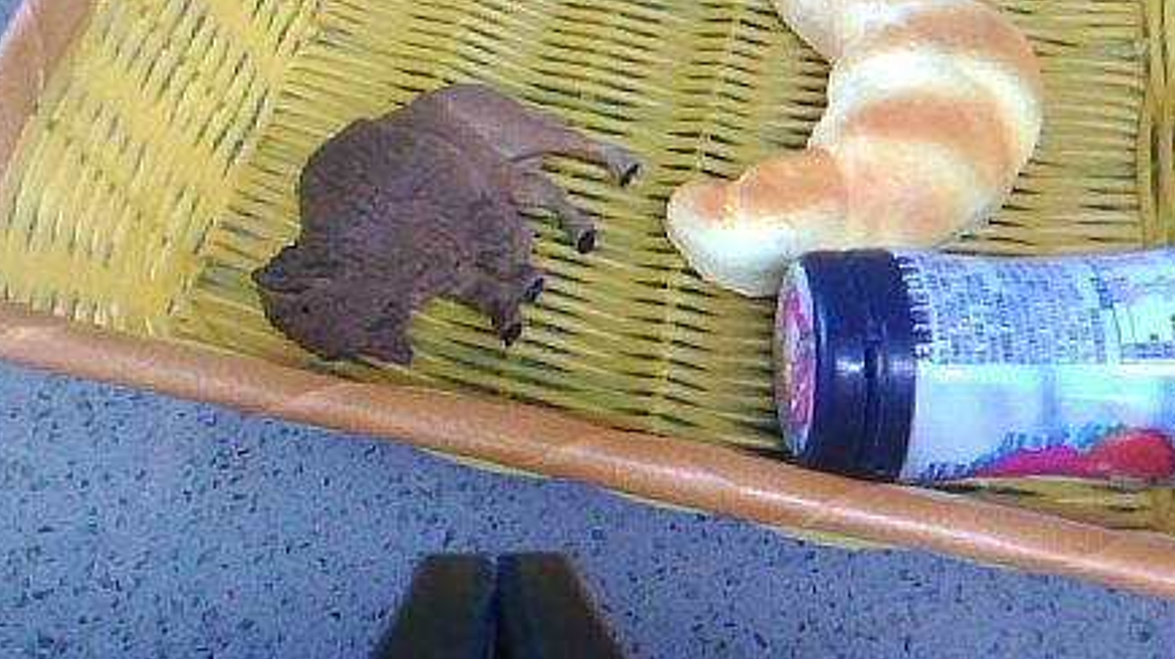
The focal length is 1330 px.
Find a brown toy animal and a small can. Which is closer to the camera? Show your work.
Brown toy animal: pixel (411, 195), depth ≈ 28.7 cm
Small can: pixel (927, 365), depth ≈ 25.5 cm
Depths: 25.5 < 28.7
Closer to the camera: small can
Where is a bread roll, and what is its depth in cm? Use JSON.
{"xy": [922, 141], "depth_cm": 29.4}
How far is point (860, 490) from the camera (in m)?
0.220
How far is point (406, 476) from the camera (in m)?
0.293
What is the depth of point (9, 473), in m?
0.294
